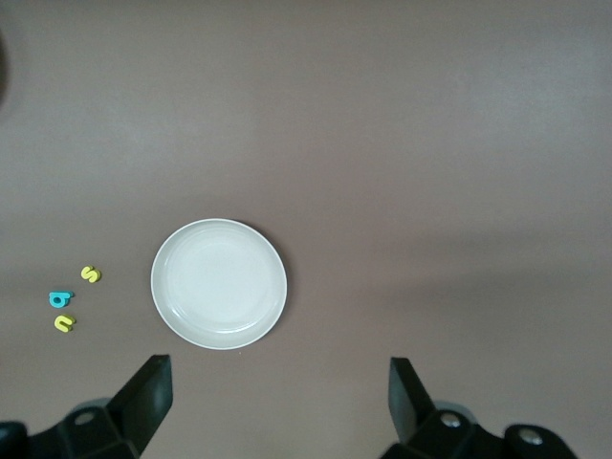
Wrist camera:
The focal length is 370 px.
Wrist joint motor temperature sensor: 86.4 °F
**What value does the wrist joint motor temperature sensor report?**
86.4 °F

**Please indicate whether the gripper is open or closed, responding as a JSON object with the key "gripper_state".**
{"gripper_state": "open"}

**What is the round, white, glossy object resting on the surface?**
It is a plate.

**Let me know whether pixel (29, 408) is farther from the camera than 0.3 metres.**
yep

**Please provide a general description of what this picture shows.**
The picture shows a white plate and three small yellow and blue letter-shaped pieces on a plain greyish-beige surface, with two black gripper fingers at the bottom edge.

